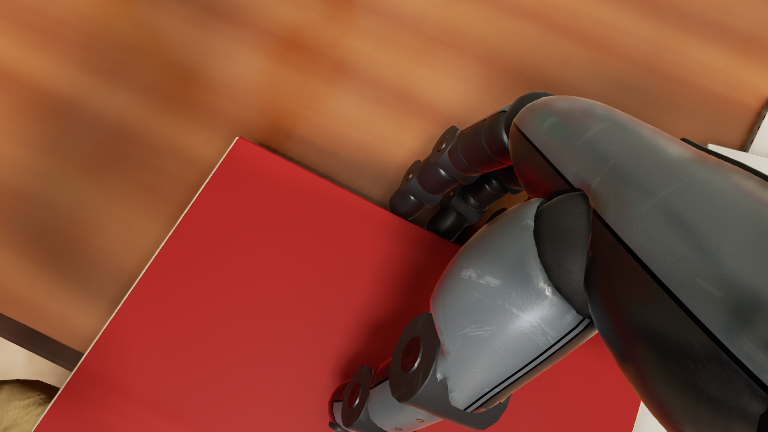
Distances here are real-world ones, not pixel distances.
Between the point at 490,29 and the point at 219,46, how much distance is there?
0.537 ft

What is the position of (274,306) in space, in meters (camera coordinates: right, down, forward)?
(-0.046, 0.038, 0.186)

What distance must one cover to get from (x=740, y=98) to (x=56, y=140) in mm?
393

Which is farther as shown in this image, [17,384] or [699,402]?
[17,384]

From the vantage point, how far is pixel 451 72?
0.867 ft

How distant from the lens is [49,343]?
0.678 feet

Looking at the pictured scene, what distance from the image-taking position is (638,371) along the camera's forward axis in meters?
0.064

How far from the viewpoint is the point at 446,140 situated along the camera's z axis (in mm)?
172

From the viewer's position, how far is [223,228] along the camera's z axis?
0.195 metres

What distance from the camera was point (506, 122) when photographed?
0.134 metres

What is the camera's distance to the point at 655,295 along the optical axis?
0.201 ft

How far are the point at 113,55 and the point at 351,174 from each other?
154 millimetres

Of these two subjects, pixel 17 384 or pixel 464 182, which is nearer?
pixel 464 182

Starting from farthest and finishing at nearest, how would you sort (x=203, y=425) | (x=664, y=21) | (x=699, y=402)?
(x=664, y=21)
(x=203, y=425)
(x=699, y=402)

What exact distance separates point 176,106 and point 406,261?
0.157 meters

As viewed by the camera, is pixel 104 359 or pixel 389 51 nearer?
pixel 104 359

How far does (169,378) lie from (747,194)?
0.188 m

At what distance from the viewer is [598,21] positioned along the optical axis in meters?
0.282

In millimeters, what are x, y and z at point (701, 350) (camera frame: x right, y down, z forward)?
(39, 17, 55)

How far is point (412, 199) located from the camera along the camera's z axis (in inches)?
7.68

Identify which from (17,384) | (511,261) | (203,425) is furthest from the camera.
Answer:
(17,384)

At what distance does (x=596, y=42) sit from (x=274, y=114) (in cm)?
20.2

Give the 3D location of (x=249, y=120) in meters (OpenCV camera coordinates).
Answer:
(-0.075, -0.053, 0.247)
